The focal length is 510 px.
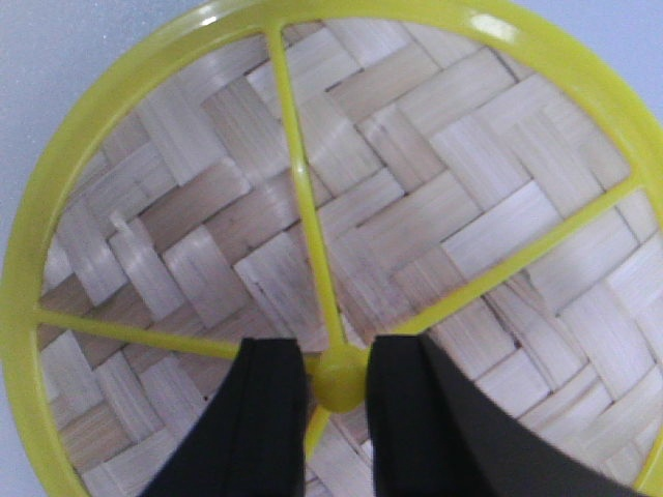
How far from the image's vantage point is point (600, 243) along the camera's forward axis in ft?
0.472

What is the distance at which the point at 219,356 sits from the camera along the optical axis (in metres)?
0.143

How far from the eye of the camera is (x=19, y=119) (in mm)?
176

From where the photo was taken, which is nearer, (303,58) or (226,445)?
(226,445)

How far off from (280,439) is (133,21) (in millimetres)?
150

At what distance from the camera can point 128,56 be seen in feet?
0.506

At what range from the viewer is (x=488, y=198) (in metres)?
0.140

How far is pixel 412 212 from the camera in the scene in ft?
0.454

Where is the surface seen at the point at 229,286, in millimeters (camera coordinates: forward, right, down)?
(141, -27, 14)

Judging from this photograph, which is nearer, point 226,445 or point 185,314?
point 226,445

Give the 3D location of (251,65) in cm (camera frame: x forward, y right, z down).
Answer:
(14.7, -2.2, -4.9)

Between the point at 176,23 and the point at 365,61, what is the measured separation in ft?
0.189

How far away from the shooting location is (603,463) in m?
0.151

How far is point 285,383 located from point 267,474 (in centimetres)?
2.1

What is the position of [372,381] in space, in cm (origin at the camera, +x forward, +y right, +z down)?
(10.2, 0.9, 2.9)

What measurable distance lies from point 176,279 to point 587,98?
0.128 m

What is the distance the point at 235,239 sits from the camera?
141 millimetres

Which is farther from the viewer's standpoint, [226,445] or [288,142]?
[288,142]

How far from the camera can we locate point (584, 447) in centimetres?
14.8

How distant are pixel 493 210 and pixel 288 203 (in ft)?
0.184

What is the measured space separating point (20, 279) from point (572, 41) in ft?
0.588
